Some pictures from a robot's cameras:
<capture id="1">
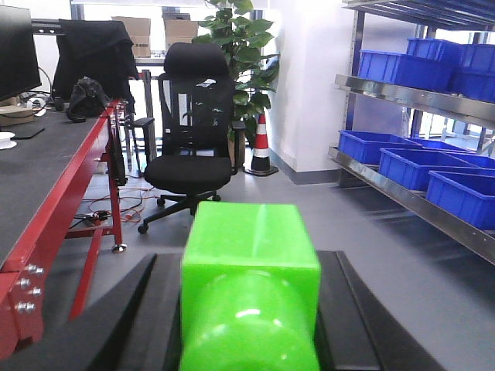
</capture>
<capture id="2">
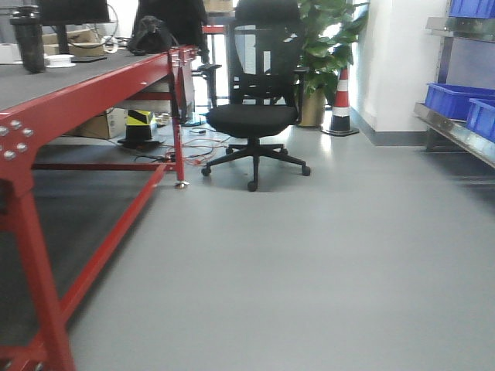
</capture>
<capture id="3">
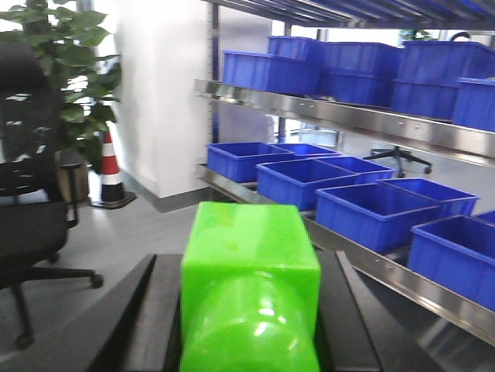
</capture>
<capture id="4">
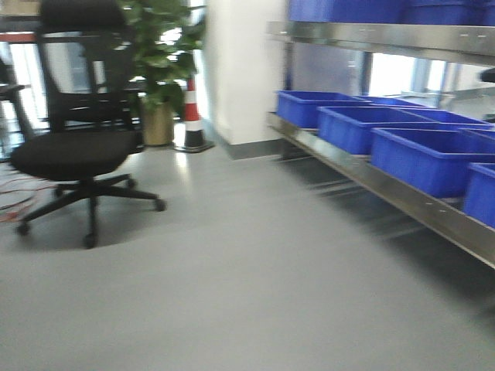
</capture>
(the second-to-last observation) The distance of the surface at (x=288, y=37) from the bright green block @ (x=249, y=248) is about 2.22 m.
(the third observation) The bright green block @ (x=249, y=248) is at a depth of 0.09 m.
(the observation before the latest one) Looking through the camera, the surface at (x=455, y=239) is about 1.54 m away.
